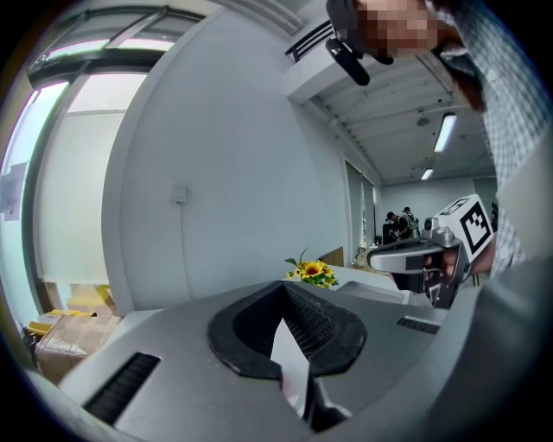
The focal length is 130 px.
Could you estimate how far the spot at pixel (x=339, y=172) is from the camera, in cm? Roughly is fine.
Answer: 167
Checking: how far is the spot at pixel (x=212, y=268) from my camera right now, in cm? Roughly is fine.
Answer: 61
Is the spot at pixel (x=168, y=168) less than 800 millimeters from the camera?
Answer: Yes
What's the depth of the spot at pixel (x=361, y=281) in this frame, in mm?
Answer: 566
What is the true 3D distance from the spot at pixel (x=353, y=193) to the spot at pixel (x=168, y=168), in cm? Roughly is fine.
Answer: 303
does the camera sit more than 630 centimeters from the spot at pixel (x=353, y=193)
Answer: No
